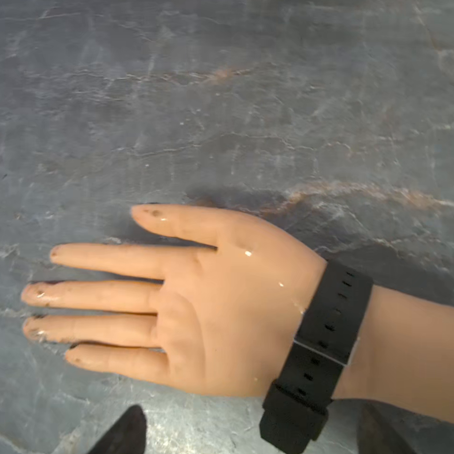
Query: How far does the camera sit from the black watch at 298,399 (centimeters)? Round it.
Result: From the lens, the black watch at 298,399 is about 13 centimeters away.
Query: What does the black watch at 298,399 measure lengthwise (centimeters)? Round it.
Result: The actual length of the black watch at 298,399 is close to 8 centimeters.
